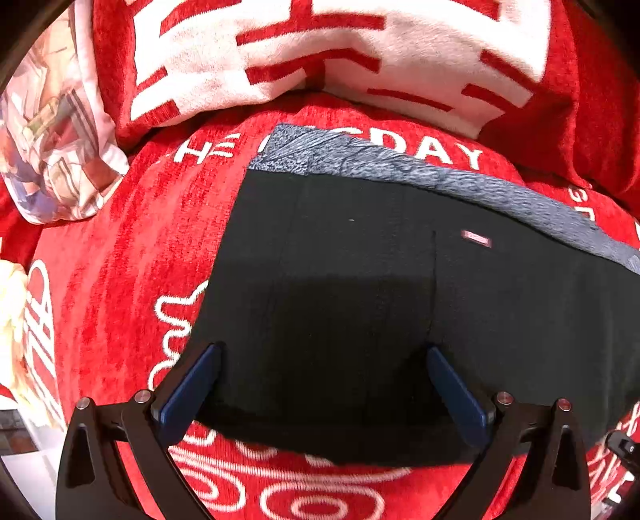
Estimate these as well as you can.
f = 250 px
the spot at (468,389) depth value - 7.0 cm
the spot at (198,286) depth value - 14.5 cm
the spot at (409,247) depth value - 12.2 cm
